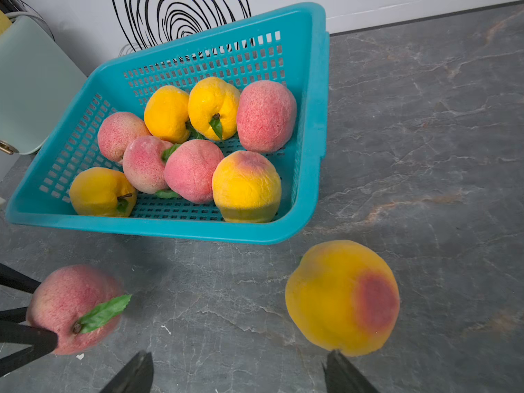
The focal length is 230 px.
If the robot visits the pink peach @ column 194, row 160 first and then the yellow peach @ column 341, row 290, which way does it travel between them, right or left? Return JSON.
Answer:
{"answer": "right"}
If the robot clears objects from left to right in the image, which does it pick first, the pink peach @ column 194, row 160 or the yellow peach @ column 341, row 290? Return JSON.
Answer:
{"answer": "the pink peach"}
Suppose a leash fixed at the camera lets a toy go as far as the pink peach @ column 194, row 160 at most. Could the toy get to the yellow peach @ column 341, row 290? Return JSON.
Answer:
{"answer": "yes"}
